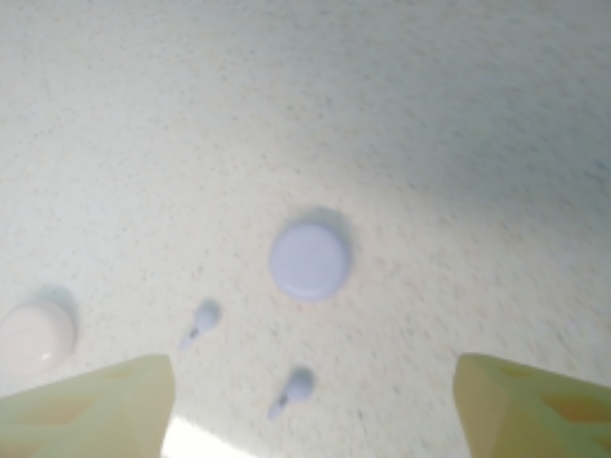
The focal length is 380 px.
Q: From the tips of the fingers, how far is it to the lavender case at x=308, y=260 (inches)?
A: 5.1
